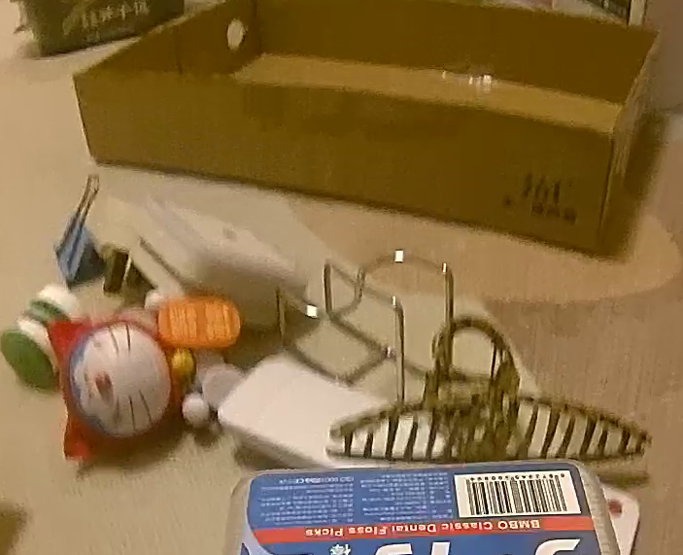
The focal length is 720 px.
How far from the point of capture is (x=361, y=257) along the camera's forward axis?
0.350 meters

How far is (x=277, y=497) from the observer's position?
134mm

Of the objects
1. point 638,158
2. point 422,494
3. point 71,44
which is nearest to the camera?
point 422,494

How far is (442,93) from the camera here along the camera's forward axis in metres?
0.513

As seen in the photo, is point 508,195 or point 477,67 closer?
point 508,195

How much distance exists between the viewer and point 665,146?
44.3 cm

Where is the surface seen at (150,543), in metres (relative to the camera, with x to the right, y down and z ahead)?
(-0.065, 0.085, 0.224)

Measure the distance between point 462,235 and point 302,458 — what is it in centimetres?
16.9

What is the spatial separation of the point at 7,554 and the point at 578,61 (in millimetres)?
462

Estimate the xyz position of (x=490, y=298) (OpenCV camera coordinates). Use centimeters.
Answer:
(6.5, 0.9, 31.6)

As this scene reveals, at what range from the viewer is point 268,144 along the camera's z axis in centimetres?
39.4

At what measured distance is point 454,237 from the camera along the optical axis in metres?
0.358

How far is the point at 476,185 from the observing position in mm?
348

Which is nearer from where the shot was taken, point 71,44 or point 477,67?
point 477,67

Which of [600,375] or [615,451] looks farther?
[600,375]

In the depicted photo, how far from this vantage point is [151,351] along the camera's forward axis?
250 mm

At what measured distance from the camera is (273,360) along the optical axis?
29.5 centimetres

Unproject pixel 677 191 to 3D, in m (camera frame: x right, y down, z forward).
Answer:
(0.192, -0.056, 0.391)

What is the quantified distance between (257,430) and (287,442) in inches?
0.46

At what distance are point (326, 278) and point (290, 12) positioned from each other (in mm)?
338

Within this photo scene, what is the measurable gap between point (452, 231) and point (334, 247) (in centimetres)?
5.9

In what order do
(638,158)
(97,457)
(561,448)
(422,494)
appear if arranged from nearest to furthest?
(422,494), (561,448), (97,457), (638,158)
